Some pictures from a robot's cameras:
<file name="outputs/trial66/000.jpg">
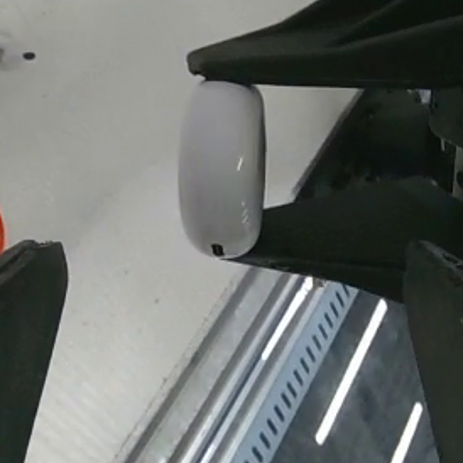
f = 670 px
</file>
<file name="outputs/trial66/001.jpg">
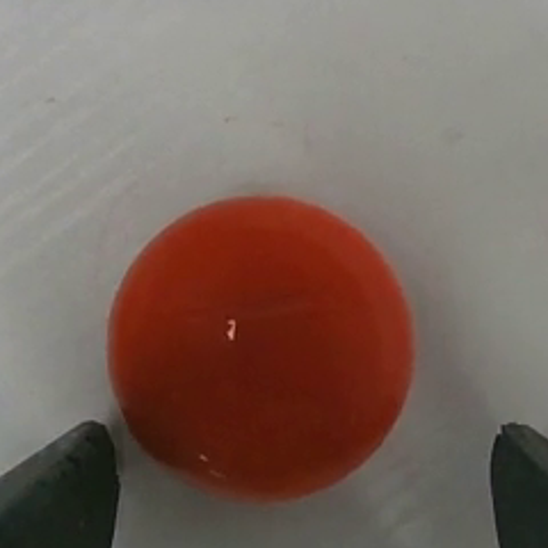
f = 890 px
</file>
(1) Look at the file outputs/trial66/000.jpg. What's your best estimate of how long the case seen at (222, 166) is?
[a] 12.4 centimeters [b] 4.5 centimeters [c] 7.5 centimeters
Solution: b
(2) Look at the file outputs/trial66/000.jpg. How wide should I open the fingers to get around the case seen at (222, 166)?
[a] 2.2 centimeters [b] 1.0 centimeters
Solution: a
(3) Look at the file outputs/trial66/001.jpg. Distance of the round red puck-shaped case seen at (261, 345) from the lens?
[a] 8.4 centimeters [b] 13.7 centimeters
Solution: b
